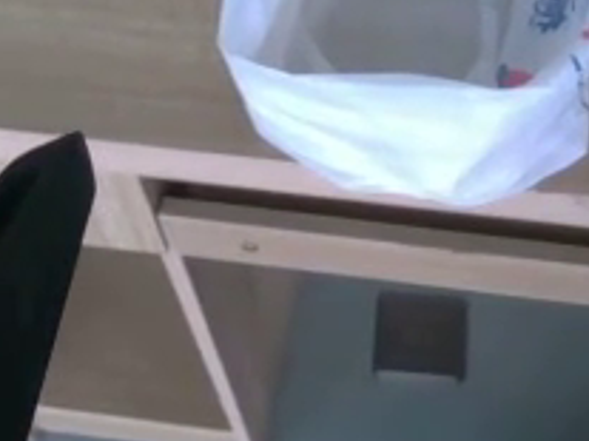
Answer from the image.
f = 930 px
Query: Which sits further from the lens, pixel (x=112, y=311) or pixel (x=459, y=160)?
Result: pixel (x=112, y=311)
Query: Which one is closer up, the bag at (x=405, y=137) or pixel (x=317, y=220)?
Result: bag at (x=405, y=137)
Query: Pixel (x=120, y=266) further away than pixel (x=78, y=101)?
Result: Yes.
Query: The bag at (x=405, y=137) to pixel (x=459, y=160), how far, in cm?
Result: 2.7
